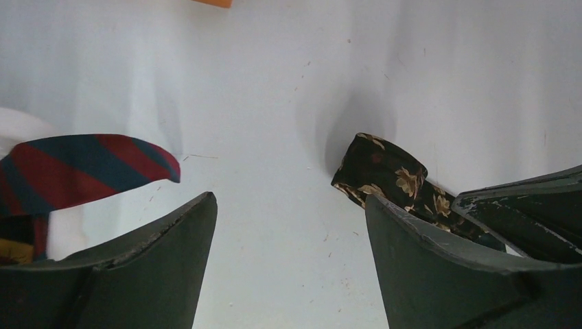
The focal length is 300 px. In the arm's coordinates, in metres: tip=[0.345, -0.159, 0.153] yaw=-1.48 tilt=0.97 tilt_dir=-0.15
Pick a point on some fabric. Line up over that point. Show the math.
Fabric: at (63, 171)
Going straight down, the gripper lands at: (241, 190)
Offset right in the picture ≈ -0.108 m
Offset up in the picture ≈ 0.015 m
Picture right, in the arm's axes = (cos(yaw), sin(yaw)) = (cos(-1.48), sin(-1.48)) = (0.091, -0.996)
Picture up, in the arm's axes = (-sin(yaw), cos(yaw)) = (0.996, 0.091)
Move = offset right · picture right + offset up · picture up = -0.108 · (0.091, -0.996) + 0.015 · (0.996, 0.091) = (0.005, 0.109) m
New position = tip + move = (0.345, -0.159) + (0.005, 0.109) = (0.350, -0.050) m
Length of the move = √(0.005² + 0.109²) = 0.109 m
Lined up before the move (within 0.02 m)? 0.109 ≥ 0.02, so no
